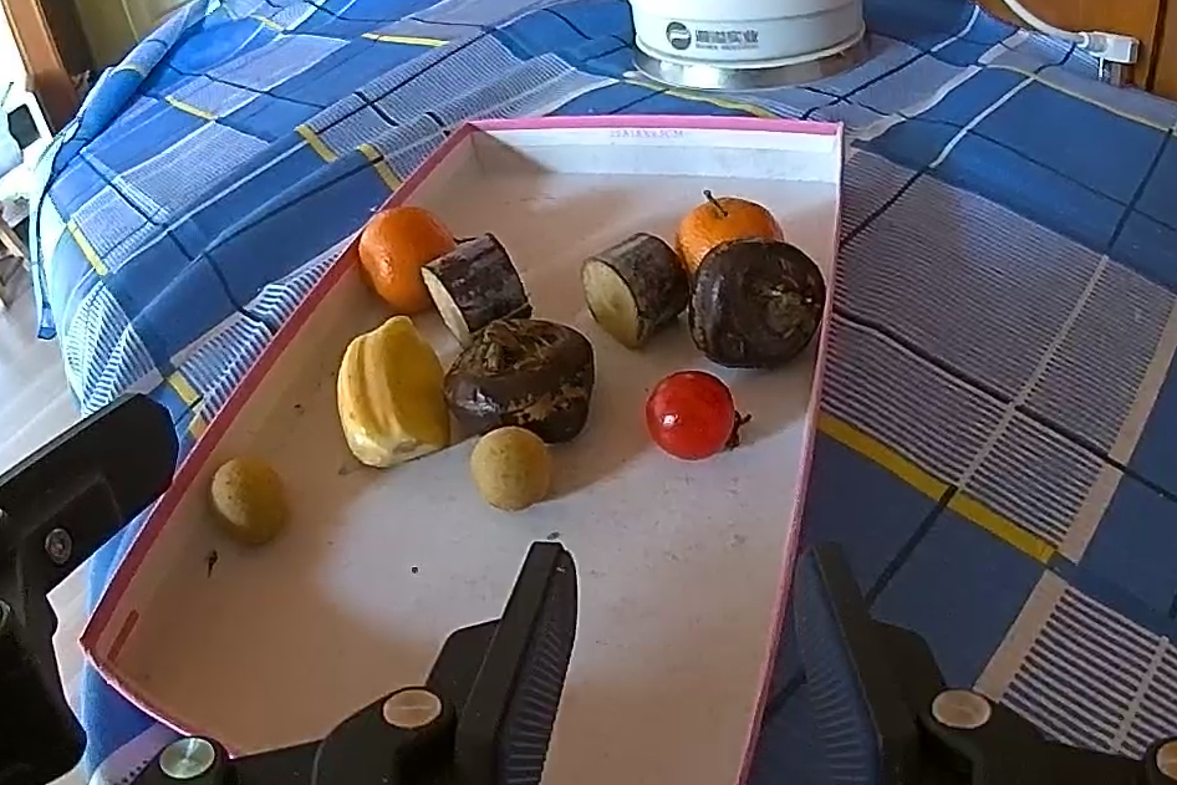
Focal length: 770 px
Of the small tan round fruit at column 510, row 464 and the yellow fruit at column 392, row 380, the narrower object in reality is the small tan round fruit.
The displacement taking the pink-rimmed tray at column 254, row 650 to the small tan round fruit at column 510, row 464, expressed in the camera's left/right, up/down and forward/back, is 8 cm to the right, 6 cm up and 2 cm forward.
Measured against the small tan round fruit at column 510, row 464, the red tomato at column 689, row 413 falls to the right in the image.
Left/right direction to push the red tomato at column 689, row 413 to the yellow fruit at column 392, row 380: left.
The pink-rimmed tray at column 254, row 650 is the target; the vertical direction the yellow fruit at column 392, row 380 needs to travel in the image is down.
